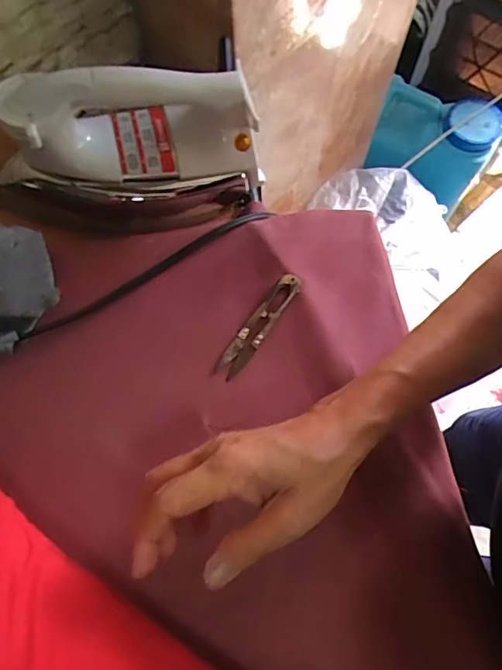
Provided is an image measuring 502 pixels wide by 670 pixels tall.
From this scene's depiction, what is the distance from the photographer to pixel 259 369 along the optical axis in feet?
1.260

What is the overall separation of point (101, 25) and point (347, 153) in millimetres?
560

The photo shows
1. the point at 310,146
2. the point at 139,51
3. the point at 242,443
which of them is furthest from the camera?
the point at 310,146

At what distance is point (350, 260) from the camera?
0.414m

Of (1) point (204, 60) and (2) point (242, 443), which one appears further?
(1) point (204, 60)

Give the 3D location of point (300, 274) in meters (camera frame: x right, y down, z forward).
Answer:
(0.041, -0.051, 0.405)

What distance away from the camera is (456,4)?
1098 mm

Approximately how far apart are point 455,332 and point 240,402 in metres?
0.164

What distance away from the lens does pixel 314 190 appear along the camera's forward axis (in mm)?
942

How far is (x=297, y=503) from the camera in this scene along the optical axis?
260 millimetres

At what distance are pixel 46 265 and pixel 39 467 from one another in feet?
0.498

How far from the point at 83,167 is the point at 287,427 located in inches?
10.96

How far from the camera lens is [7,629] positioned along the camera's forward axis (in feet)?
0.795

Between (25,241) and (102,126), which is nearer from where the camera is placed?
(25,241)

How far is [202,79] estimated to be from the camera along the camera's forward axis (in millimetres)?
376

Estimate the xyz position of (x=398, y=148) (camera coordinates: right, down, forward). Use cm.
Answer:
(34.2, -43.1, 111.1)

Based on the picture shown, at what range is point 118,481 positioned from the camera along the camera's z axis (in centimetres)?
34.9

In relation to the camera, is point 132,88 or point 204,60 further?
point 204,60

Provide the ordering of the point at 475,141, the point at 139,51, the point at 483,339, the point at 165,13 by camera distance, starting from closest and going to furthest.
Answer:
the point at 483,339 < the point at 165,13 < the point at 139,51 < the point at 475,141

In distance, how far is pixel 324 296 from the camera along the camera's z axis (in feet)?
1.326

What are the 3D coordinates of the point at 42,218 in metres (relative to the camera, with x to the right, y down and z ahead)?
(-0.193, -0.108, 0.445)

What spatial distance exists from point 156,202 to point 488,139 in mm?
867

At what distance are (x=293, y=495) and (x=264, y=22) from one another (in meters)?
0.457
